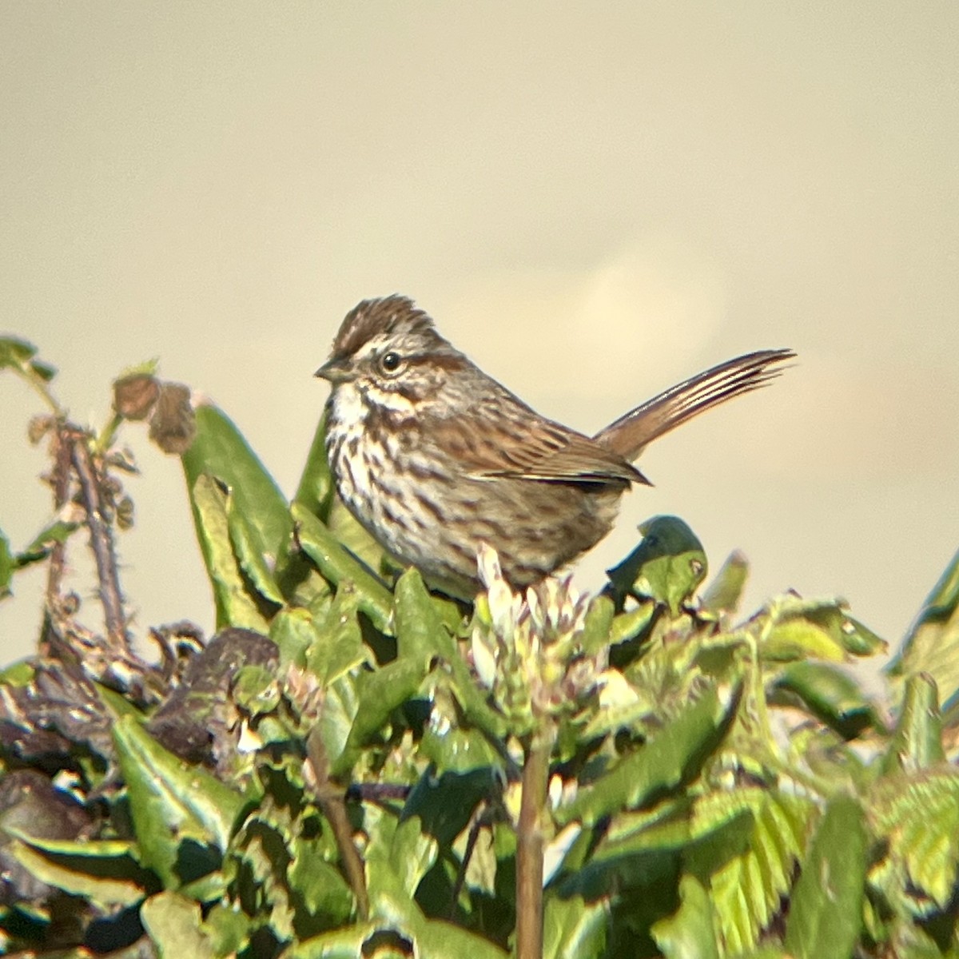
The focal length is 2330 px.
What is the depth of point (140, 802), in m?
0.67
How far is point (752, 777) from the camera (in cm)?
64.1
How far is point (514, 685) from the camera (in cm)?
60.6
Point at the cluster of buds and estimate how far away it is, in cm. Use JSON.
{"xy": [531, 646], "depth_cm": 60.9}
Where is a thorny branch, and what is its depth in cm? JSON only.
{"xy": [100, 542], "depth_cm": 76.4}
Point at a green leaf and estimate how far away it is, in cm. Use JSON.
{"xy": [656, 762], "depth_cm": 61.1}
